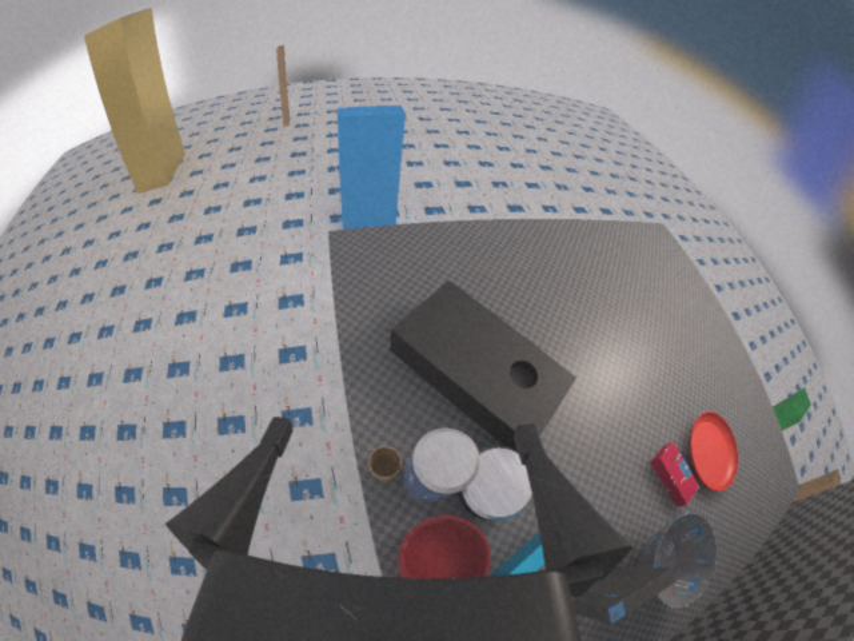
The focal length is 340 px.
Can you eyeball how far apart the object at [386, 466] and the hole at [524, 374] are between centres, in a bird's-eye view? around 18.7 cm
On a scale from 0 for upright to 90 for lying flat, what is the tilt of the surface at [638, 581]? around 1 degree
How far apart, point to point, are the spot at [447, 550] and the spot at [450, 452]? around 16.0 cm
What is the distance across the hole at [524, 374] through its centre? around 3.7 cm
